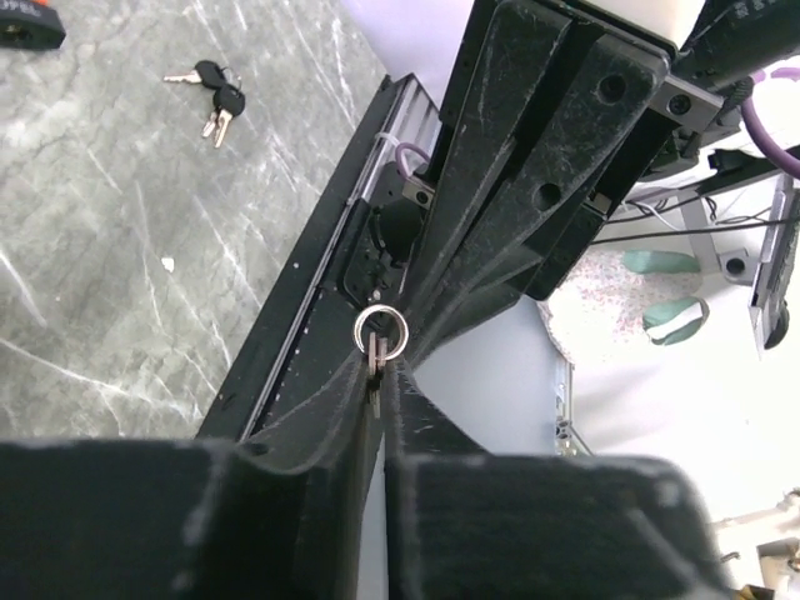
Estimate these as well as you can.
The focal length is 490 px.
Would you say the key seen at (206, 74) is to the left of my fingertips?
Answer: Yes
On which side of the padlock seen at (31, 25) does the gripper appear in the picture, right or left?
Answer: Right
